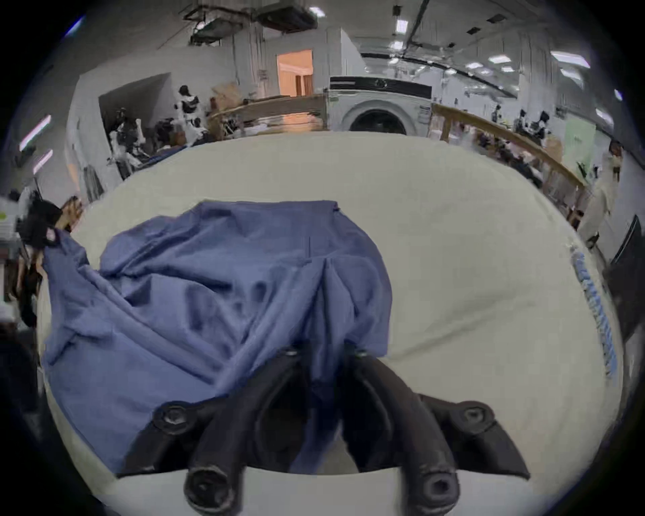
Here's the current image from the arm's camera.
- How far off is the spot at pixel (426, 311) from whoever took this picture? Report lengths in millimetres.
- Roughly 128 mm from the viewpoint.
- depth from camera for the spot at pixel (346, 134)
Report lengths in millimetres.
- I'd say 565 mm.
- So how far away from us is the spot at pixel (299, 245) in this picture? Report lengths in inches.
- 5.8 in.
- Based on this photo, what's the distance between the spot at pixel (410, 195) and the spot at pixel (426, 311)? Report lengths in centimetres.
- I'd say 18.2 cm.
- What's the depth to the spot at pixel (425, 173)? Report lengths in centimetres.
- I'd say 30.8 cm.
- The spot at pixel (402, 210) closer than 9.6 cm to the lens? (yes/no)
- no
